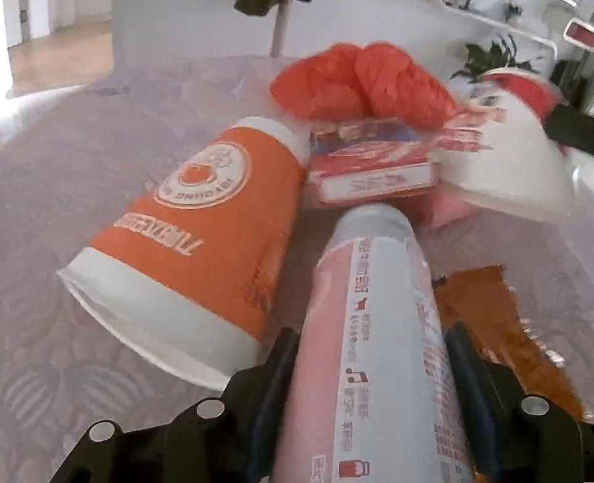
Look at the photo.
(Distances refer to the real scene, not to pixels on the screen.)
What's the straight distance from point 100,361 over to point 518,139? ~8.8 inches.
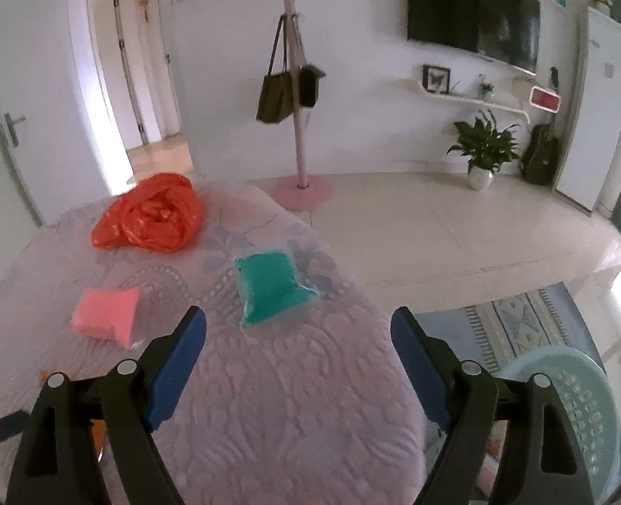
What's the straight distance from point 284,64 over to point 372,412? ~54.1 inches.
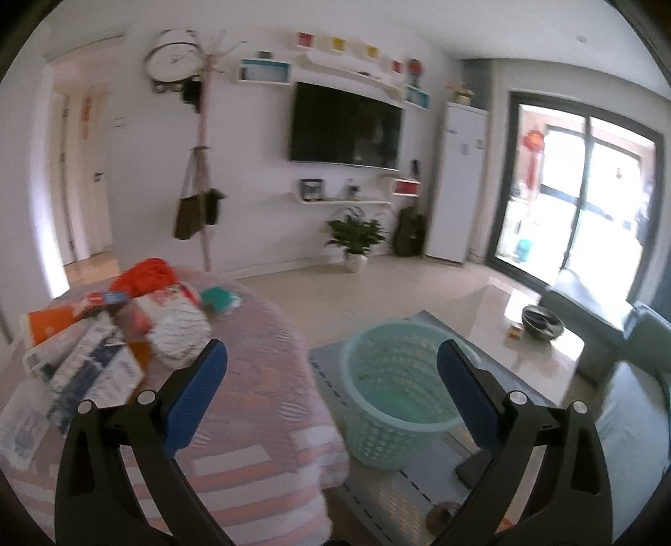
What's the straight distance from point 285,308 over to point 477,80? ~125.7 inches.
